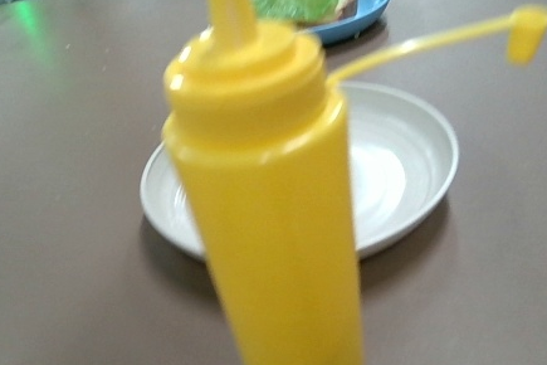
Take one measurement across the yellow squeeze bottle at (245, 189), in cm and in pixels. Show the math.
Physical size ≈ 4.2 cm
Endpoints: (187, 193), (349, 182)
Size in pixels = √((349 − 187)² + (193 − 182)²) = 162 px
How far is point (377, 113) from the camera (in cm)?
35.4
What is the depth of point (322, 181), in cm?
11.9
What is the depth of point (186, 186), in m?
0.121
